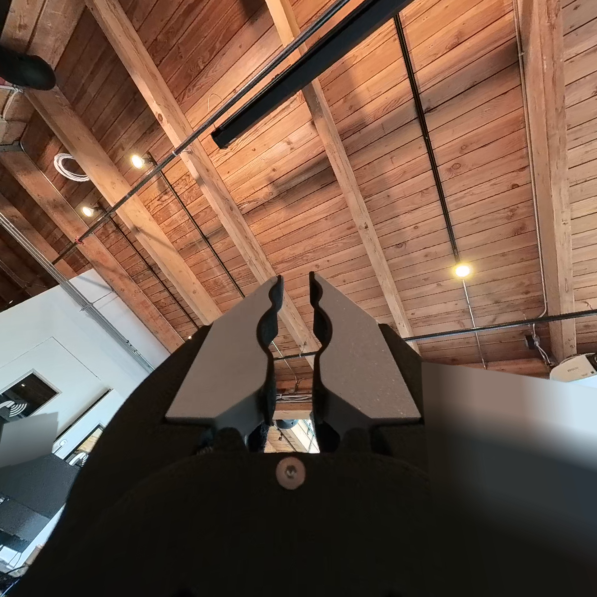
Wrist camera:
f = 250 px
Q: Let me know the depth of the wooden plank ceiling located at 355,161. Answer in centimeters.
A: approx. 213.8 cm
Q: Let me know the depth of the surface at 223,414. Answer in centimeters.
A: approx. 6.5 cm
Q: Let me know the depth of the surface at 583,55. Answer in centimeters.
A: approx. 146.6 cm
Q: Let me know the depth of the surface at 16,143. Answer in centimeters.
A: approx. 322.8 cm
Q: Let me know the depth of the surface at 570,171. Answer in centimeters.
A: approx. 174.6 cm
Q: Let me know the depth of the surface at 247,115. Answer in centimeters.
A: approx. 167.5 cm
